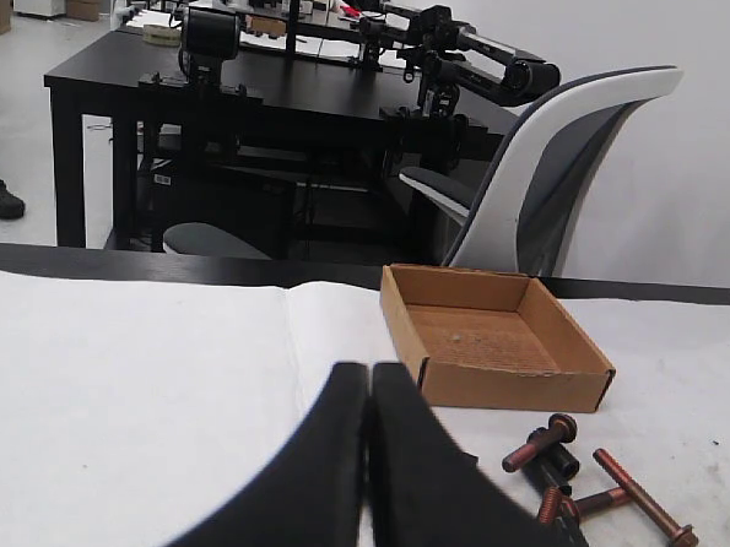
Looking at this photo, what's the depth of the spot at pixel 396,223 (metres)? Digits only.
2.310
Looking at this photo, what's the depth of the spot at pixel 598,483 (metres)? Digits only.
0.411
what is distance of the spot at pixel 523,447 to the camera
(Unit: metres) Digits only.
0.396
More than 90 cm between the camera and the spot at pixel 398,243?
Yes
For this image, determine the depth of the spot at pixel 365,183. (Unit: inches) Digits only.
106.8
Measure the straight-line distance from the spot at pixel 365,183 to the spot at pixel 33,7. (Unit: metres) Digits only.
4.114
